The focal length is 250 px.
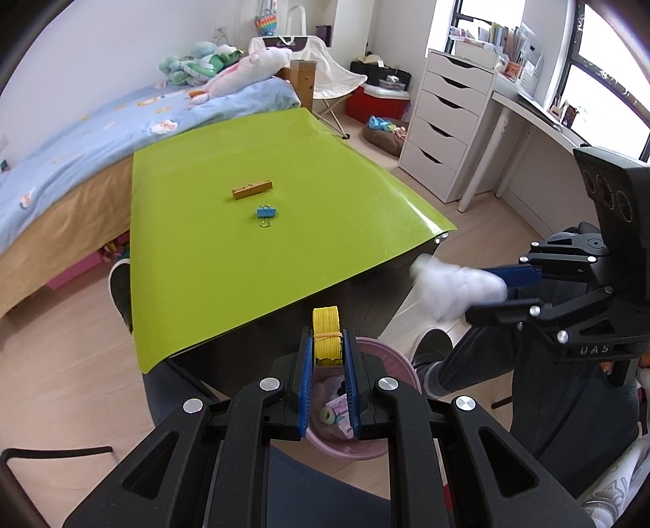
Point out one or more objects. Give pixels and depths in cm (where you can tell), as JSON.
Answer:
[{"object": "wooden clothespin", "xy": [252, 190], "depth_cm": 34.6}, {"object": "green-topped table", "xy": [252, 244], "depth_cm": 29.2}, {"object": "bed", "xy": [81, 138]}, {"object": "rubber band", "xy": [326, 335]}, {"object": "blue binder clip", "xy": [266, 213], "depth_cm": 31.9}, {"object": "pink trash bin", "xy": [377, 447], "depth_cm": 33.4}]

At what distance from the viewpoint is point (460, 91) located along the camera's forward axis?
0.71m

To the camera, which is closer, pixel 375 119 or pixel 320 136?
pixel 320 136

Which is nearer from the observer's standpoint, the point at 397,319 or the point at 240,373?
the point at 240,373

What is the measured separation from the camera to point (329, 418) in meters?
0.48

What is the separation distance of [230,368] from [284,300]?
0.14 metres

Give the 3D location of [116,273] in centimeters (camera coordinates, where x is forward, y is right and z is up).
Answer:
(48.6, -55.9, 0.6)

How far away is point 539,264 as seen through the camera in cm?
14.4

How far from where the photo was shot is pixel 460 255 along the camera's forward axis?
87.6cm

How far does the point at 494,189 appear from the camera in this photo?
1.25m

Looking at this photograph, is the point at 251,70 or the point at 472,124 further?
the point at 472,124

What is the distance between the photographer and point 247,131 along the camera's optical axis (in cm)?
50.1

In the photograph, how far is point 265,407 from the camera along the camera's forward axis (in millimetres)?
71

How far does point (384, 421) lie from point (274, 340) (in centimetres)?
25.2

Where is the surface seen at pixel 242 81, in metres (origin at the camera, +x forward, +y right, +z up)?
(0.569, -0.267, 0.606)

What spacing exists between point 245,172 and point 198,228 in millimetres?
148

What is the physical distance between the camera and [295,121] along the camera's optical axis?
1.837 feet

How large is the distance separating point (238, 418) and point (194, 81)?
1485 millimetres
